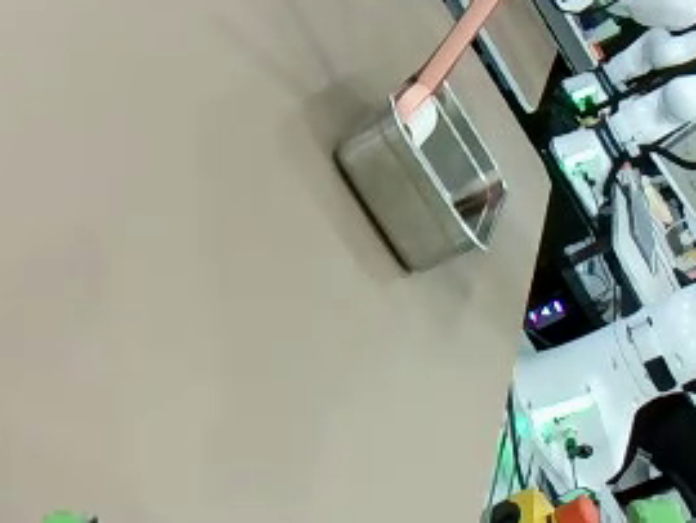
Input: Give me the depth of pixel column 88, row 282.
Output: about 36.0 cm
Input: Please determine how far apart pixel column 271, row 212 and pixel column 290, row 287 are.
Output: about 4.8 cm
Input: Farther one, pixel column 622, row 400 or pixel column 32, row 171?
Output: pixel column 622, row 400
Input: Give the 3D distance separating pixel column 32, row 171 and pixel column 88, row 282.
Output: about 5.1 cm
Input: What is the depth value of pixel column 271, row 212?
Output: about 52.0 cm
